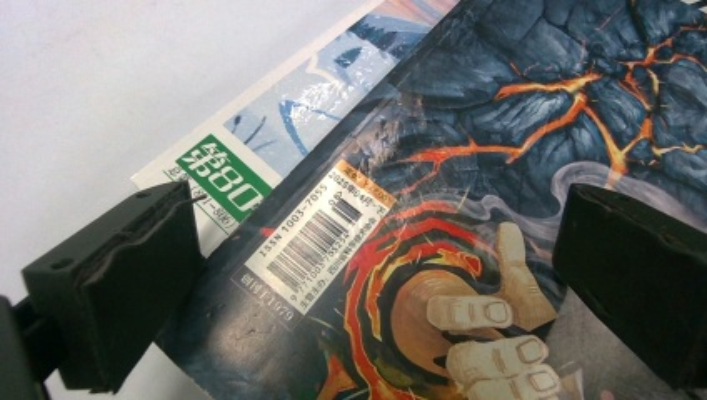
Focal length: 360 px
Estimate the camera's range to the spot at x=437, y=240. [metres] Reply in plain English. Seen from the camera, the spot at x=437, y=240 lies at a depth of 0.095 metres.
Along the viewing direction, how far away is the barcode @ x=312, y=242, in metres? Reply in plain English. The barcode @ x=312, y=242 appears at a camera distance of 0.093 metres.
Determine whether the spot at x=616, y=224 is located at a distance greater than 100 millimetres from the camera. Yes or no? no
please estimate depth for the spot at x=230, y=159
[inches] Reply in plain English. The spot at x=230, y=159 is at a depth of 4.3 inches.
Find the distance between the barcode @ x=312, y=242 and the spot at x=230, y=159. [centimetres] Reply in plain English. distance from the barcode @ x=312, y=242 to the spot at x=230, y=159 is roughly 3.9 centimetres
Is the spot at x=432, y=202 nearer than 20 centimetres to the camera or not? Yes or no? yes
